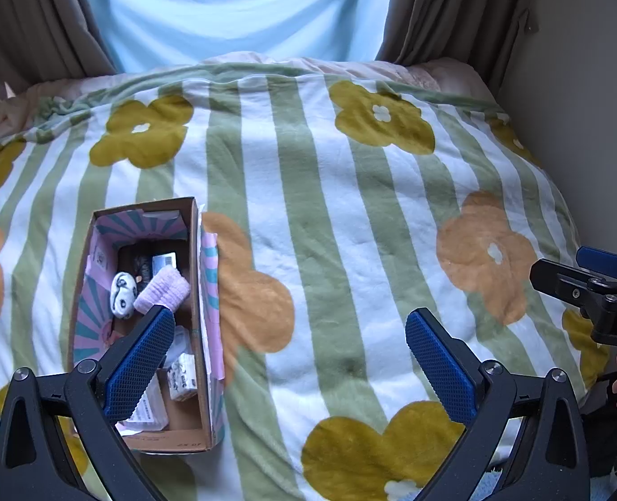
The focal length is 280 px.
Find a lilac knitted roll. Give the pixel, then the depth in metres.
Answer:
[163,290], 0.332 metres

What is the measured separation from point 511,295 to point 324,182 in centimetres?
46.2

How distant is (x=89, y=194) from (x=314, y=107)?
0.545m

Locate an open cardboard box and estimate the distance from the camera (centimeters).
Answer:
(194, 270), 30.9 centimeters

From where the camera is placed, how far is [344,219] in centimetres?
50.4

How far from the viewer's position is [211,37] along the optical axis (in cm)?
76.5

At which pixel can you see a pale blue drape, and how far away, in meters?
(236,6), 0.692 meters

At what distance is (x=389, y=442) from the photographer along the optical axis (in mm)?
306

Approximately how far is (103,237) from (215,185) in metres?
0.227

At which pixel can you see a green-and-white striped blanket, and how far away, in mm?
(336, 234), 489 mm

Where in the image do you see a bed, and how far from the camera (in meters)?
[447, 70], 0.795 meters

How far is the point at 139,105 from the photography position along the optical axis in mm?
548

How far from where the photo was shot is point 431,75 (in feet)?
2.635

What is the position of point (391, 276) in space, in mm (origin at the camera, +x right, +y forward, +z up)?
(146, 470, -46)

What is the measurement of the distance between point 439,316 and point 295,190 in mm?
349

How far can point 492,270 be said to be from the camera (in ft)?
1.593

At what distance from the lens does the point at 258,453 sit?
0.281 m

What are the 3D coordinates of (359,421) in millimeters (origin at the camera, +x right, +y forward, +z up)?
(74, 325, -237)

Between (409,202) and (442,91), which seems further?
(442,91)

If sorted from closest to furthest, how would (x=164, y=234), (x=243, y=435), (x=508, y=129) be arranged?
(x=243, y=435)
(x=164, y=234)
(x=508, y=129)

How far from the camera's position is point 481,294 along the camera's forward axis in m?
0.459

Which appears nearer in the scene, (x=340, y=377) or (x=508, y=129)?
(x=340, y=377)
